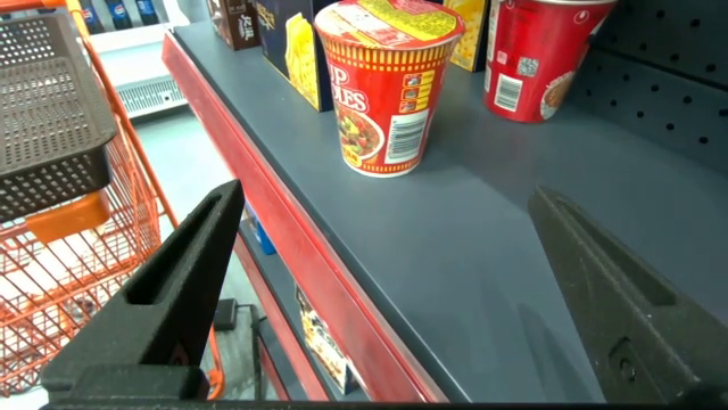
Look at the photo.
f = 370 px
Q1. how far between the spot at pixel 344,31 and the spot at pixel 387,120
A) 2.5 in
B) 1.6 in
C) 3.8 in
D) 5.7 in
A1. A)

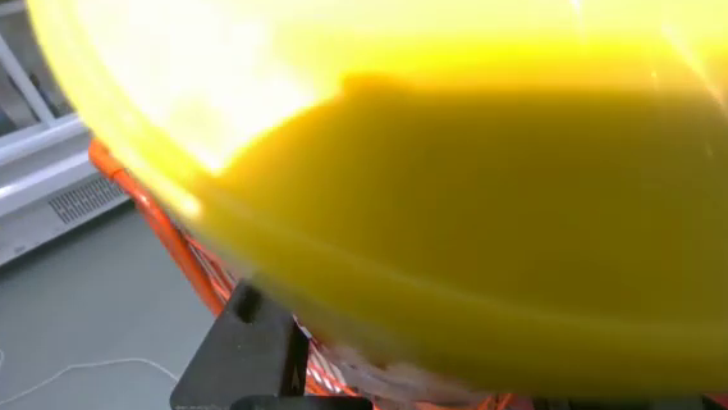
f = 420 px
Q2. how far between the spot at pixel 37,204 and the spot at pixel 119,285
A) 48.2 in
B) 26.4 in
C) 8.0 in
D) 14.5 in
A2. D)

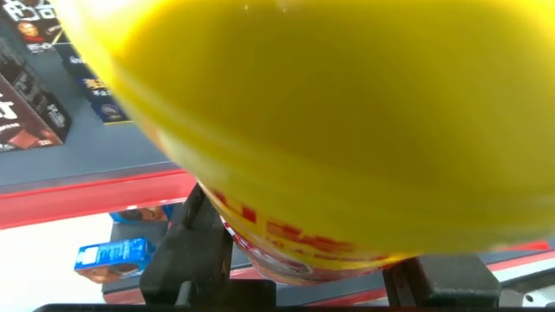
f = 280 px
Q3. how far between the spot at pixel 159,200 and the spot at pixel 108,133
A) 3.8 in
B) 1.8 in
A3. A)

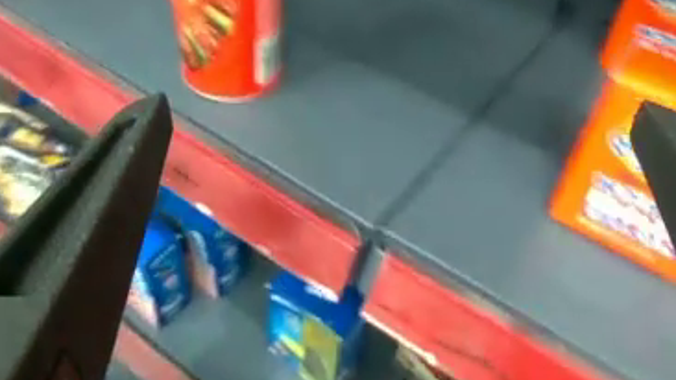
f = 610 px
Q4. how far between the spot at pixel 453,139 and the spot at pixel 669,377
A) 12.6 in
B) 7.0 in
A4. B)

